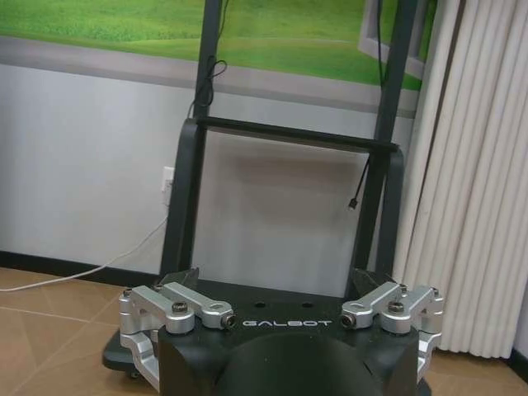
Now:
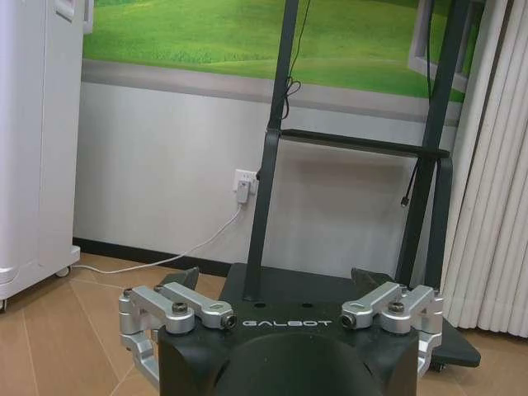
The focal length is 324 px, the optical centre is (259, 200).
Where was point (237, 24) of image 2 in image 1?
out of view
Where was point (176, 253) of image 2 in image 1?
[97, 264]
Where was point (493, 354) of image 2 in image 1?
[452, 380]
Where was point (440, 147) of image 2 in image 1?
[393, 141]
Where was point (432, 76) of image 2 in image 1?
[384, 59]
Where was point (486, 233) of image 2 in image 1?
[444, 241]
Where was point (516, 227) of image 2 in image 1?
[477, 234]
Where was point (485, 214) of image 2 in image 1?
[443, 219]
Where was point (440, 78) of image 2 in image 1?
[392, 63]
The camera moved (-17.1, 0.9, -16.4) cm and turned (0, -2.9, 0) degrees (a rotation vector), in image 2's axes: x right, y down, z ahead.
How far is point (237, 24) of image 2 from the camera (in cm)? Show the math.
Same point in image 1: out of view, so can't triangulate
Estimated depth ≈ 115.9 cm
